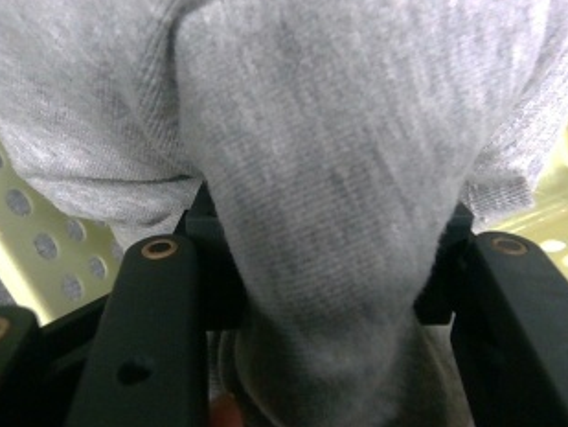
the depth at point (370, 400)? about 8.0 cm
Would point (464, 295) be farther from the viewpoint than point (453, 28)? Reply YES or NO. YES
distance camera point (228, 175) about 7.0 cm
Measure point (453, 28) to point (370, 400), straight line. about 7.0 cm
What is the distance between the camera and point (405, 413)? about 8.0 cm
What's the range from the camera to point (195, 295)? about 6.8 cm
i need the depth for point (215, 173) about 7.1 cm
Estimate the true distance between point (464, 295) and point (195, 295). about 5.5 cm
